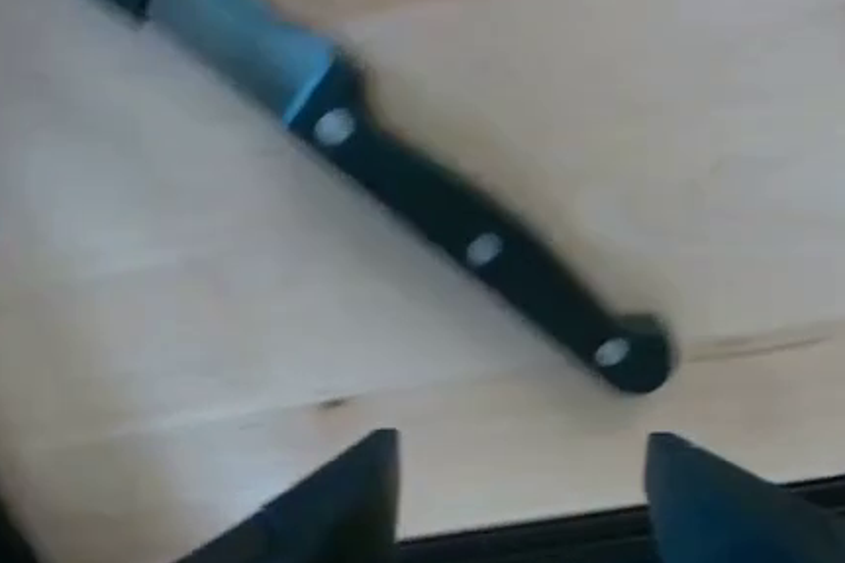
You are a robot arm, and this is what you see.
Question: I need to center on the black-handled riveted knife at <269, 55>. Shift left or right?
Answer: left

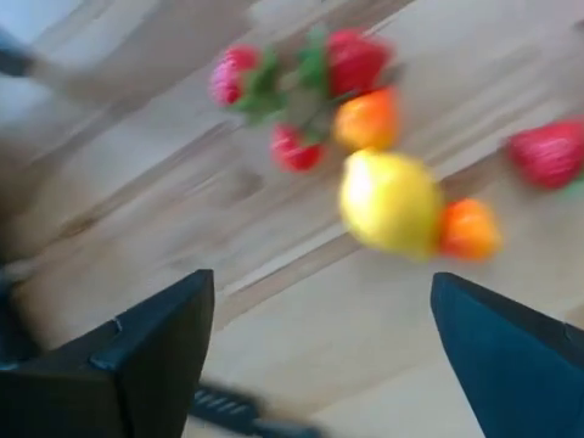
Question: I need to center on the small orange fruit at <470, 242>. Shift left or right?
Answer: right

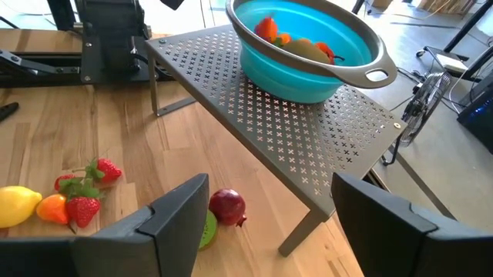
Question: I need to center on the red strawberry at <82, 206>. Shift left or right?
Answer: left

